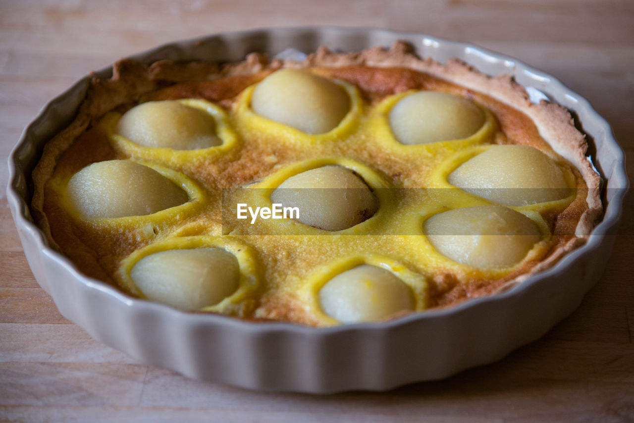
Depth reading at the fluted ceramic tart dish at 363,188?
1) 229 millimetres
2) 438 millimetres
2
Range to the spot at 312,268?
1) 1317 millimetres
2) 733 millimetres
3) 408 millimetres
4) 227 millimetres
3
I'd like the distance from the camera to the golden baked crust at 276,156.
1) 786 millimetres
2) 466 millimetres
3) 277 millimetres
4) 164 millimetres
2
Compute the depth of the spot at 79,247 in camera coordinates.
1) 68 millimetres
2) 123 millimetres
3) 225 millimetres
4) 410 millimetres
4
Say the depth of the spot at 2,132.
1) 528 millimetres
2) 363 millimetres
1
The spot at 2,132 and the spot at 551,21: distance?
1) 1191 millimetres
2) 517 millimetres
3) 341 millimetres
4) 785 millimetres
3
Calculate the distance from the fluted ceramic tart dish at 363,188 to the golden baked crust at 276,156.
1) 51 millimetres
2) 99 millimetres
1
